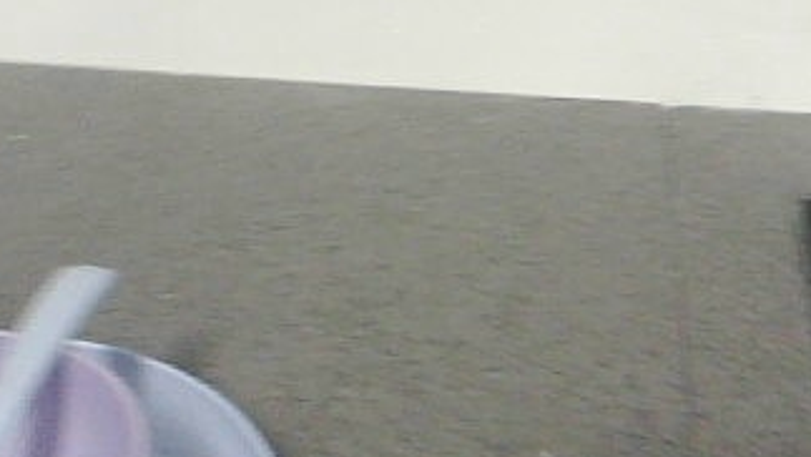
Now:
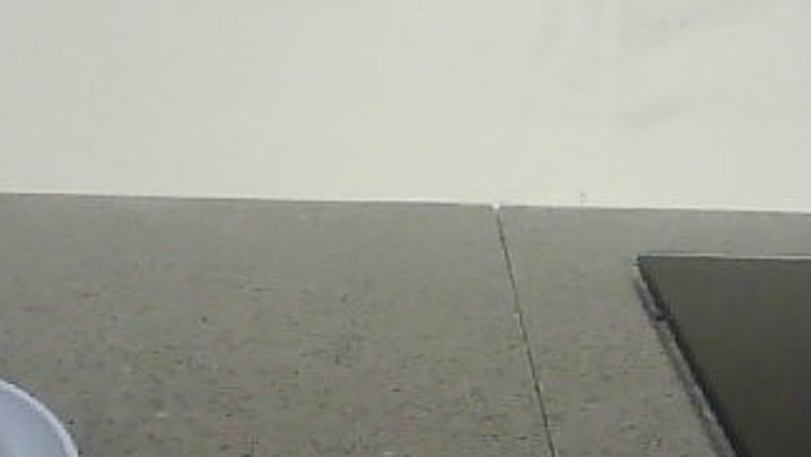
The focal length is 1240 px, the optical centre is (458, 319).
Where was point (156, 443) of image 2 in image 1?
[344, 428]
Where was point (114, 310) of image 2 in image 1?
[304, 248]
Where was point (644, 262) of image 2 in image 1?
[808, 206]
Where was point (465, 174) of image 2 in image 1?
[640, 74]
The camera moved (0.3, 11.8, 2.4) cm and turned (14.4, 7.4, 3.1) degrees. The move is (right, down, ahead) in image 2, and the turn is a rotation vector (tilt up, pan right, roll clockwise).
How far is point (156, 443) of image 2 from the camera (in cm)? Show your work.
In image 1: (344, 428)
Lens distortion: small
Without the rotation = (344, 428) rotated by (-14.4, -7.4, -3.1) degrees = (183, 774)
Disparity in y = 774 − 443 = 331 px
Pixels from centre = 774 − 319 = 455 px
Depth = (focal length × move down − pixels from centre × move ahead) ÷ disparity = (1240 × 11.8 − 455 × 2.4) ÷ 331 = (14632 − 1092) ÷ 331 = 13540 ÷ 331 = 40.9 cm
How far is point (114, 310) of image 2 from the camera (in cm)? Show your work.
In image 1: (304, 248)
Lens distortion: small
Without the rotation = (304, 248) rotated by (-14.4, -7.4, -3.1) degrees = (137, 579)
Disparity in y = 579 − 310 = 269 px
Pixels from centre = 579 − 319 = 260 px
Depth = (focal length × move down − pixels from centre × move ahead) ÷ disparity = (1240 × 11.8 − 260 × 2.4) ÷ 269 = (14632 − 624) ÷ 269 = 14008 ÷ 269 = 52.1 cm
